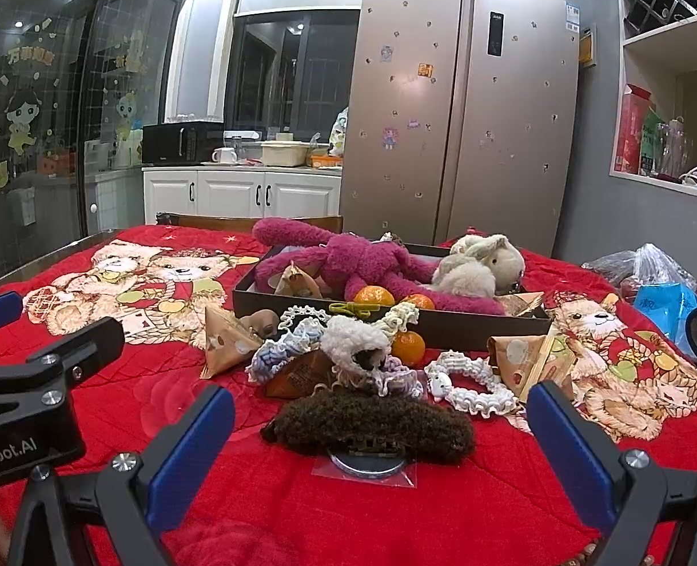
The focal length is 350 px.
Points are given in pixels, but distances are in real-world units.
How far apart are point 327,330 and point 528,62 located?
1.358 meters

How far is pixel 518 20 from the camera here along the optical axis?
0.957 metres

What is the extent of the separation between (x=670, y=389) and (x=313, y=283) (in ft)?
1.280

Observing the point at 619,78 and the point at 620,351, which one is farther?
the point at 619,78

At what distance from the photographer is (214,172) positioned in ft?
5.948

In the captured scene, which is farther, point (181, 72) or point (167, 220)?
point (181, 72)

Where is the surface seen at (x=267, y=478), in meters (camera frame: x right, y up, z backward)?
(-0.049, -0.112, -0.177)

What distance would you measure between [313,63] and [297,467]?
2337mm

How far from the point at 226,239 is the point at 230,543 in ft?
1.719

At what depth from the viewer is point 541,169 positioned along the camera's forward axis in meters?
1.162

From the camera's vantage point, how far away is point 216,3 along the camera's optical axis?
175.3 centimetres

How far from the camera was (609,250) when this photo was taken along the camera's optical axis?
3.042 ft

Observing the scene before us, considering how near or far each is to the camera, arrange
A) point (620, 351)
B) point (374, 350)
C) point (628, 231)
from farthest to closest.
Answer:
point (628, 231), point (620, 351), point (374, 350)

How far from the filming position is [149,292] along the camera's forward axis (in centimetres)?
38.1

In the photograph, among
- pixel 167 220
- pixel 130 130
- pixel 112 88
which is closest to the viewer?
pixel 167 220

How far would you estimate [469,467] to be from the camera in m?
0.188

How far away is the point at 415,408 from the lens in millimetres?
192

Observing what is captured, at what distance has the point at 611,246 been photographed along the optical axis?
36.14 inches

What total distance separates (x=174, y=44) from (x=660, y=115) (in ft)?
9.137

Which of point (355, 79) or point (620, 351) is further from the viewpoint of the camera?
point (355, 79)

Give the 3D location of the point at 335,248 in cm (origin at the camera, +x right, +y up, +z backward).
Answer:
(-1.5, 3.8, -38.3)

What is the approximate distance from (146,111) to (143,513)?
8.529 ft

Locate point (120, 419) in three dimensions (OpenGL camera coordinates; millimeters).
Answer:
(-165, -96, -198)
